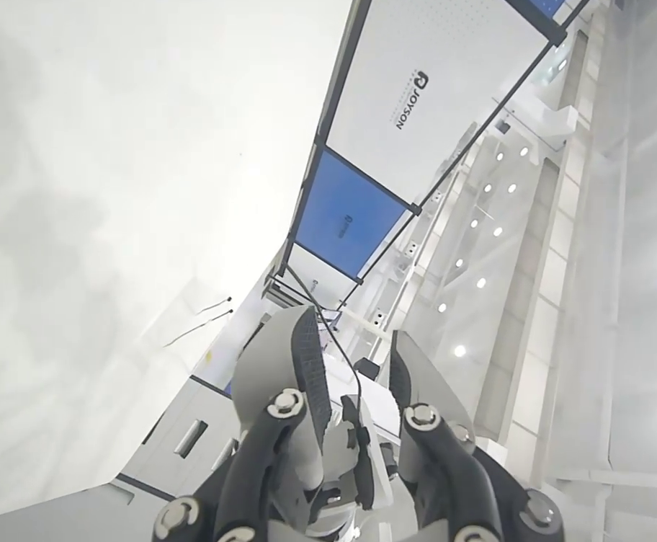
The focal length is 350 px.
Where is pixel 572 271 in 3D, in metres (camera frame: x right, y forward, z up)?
(4.636, 5.782, 0.011)

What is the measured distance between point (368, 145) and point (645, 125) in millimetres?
6962

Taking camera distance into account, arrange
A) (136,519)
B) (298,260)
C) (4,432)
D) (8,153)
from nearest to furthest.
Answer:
(8,153), (4,432), (136,519), (298,260)

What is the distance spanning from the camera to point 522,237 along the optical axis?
6.24m

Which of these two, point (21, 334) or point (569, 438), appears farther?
point (569, 438)

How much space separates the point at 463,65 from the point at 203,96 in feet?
7.12

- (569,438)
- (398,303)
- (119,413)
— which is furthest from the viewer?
(398,303)

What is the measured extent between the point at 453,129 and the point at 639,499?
5.08m

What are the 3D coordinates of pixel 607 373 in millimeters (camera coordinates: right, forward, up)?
(4277, 4310, -1526)

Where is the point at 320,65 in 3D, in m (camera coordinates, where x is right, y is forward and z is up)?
(-0.005, 0.436, 0.235)

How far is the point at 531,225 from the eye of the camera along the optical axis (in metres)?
6.40

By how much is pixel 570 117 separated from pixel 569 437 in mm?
6122

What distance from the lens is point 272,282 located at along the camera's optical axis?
3888 millimetres

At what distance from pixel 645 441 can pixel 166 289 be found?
5.74 m

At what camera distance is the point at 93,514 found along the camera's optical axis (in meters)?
0.82

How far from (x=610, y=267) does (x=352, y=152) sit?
5.38 meters

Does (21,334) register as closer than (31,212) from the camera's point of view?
No

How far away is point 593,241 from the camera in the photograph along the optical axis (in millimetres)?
5761

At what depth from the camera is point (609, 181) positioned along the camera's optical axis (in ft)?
20.16

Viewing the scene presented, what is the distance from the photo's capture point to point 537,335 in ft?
16.75

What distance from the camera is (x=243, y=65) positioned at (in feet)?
0.95

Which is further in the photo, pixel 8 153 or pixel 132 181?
pixel 132 181

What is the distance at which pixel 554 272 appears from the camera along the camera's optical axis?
18.611 feet
